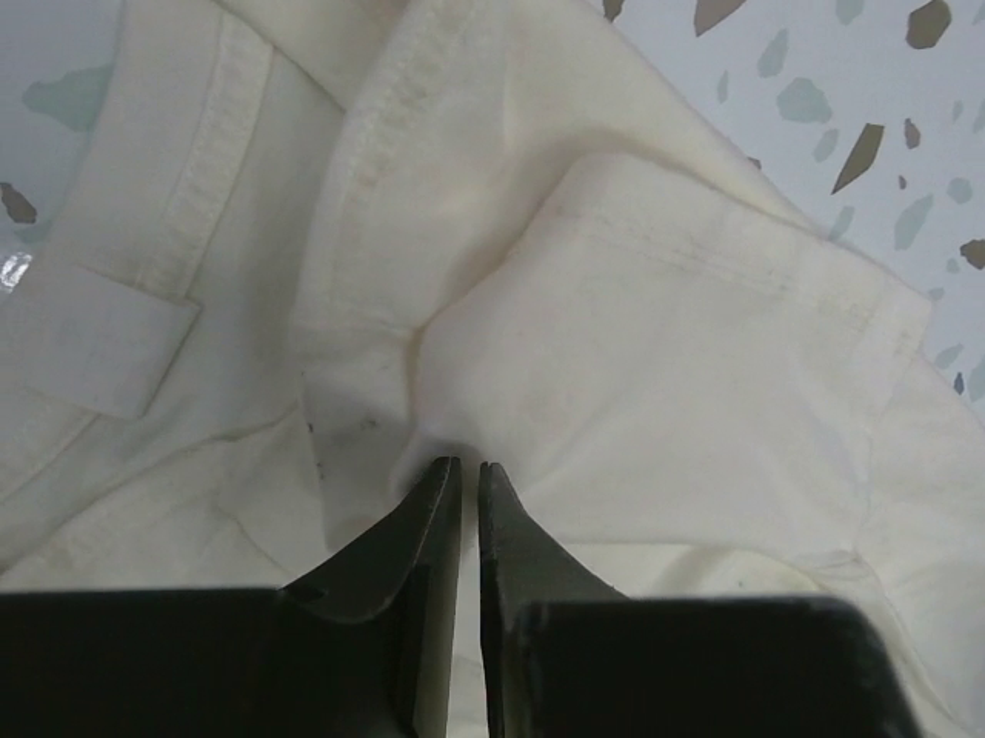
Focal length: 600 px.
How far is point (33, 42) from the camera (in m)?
0.120
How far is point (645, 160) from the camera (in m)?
0.166
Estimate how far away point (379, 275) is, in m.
0.152
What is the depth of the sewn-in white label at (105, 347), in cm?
14.8
